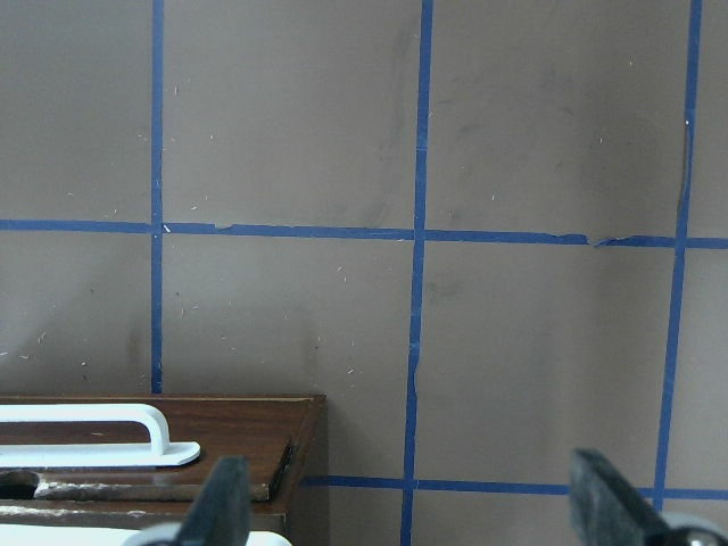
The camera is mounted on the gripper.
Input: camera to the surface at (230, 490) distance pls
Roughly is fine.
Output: ~13 centimeters
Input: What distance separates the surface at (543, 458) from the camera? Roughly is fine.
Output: ~50 centimeters
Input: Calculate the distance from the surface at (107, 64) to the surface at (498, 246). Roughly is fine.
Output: ~39 centimeters
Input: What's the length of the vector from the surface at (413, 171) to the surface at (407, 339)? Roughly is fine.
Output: ~16 centimeters
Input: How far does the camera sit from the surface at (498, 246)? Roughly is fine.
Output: ~49 centimeters
